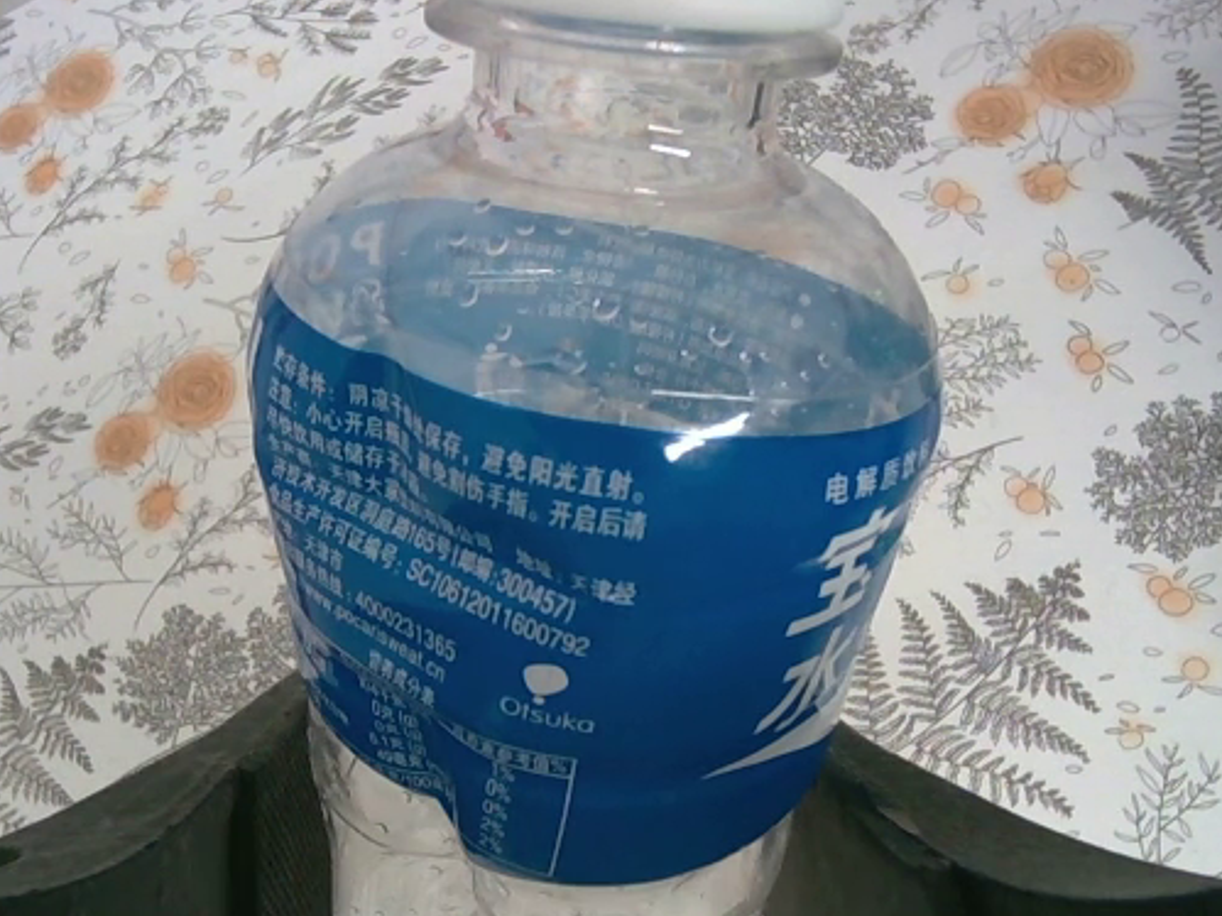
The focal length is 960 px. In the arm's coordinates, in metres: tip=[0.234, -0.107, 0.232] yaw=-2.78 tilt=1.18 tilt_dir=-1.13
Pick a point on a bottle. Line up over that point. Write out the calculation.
Bottle: pixel (598, 375)
Going straight down, the gripper lands at: (544, 681)
Offset right in the picture ≈ 0.018 m
Offset up in the picture ≈ 0.009 m
Picture right, in the arm's axes = (cos(yaw), sin(yaw)) = (cos(-2.78), sin(-2.78)) = (-0.935, -0.354)
Picture up, in the arm's axes = (-sin(yaw), cos(yaw)) = (0.354, -0.935)
Move = offset right * picture right + offset up * picture up = 0.018 * (-0.935, -0.354) + 0.009 * (0.354, -0.935) = (-0.014, -0.015) m
New position = tip + move = (0.234, -0.107) + (-0.014, -0.015) = (0.220, -0.122) m
Distance to move = sqrt((-0.014)^2 + (-0.015)^2) = 0.021 m
Lined up before moving (within 0.02 m)? 0.021 >= 0.02, so no
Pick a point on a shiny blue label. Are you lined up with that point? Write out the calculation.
Shiny blue label: pixel (586, 630)
Going straight down, the gripper lands at: (544, 681)
Offset right in the picture ≈ 0.016 m
Offset up in the picture ≈ -0.008 m (as if seen from straight overhead; perspective puts the point's pixel above the landing spot)
Picture right, in the arm's axes = (cos(yaw), sin(yaw)) = (cos(-2.78), sin(-2.78)) = (-0.935, -0.354)
Picture up, in the arm's axes = (-sin(yaw), cos(yaw)) = (0.354, -0.935)
Move = offset right * picture right + offset up * picture up = 0.016 * (-0.935, -0.354) + (-0.008) * (0.354, -0.935) = (-0.018, 0.002) m
New position = tip + move = (0.234, -0.107) + (-0.018, 0.002) = (0.216, -0.105) m
Distance to move = sqrt((-0.018)^2 + 0.002^2) = 0.018 m
Lined up (within 0.02 m)? 0.018 < 0.02, so yes
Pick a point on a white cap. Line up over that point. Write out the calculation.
White cap: pixel (669, 8)
Going straight down, the gripper lands at: (544, 681)
Offset right in the picture ≈ 0.026 m
Offset up in the picture ≈ 0.040 m
Picture right, in the arm's axes = (cos(yaw), sin(yaw)) = (cos(-2.78), sin(-2.78)) = (-0.935, -0.354)
Picture up, in the arm's axes = (-sin(yaw), cos(yaw)) = (0.354, -0.935)
Move = offset right * picture right + offset up * picture up = 0.026 * (-0.935, -0.354) + 0.040 * (0.354, -0.935) = (-0.010, -0.047) m
New position = tip + move = (0.234, -0.107) + (-0.010, -0.047) = (0.224, -0.154) m
Distance to move = sqrt((-0.010)^2 + (-0.047)^2) = 0.048 m
Lined up before moving (within 0.02 m)? 0.048 >= 0.02, so no
